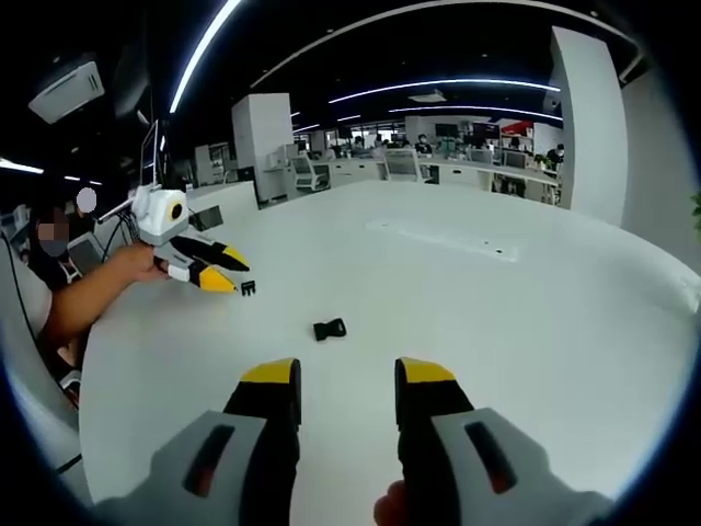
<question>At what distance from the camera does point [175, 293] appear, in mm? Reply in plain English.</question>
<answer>Point [175, 293] appears at a camera distance of 300 mm.</answer>
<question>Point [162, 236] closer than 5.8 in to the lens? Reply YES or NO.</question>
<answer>NO</answer>
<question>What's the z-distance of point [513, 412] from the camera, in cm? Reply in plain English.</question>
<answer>The camera is separated from point [513, 412] by 10.9 cm.</answer>
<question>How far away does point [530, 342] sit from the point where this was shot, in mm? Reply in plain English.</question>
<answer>The distance between the lens and point [530, 342] is 160 mm.</answer>
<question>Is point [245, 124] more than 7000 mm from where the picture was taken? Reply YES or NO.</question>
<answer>NO</answer>
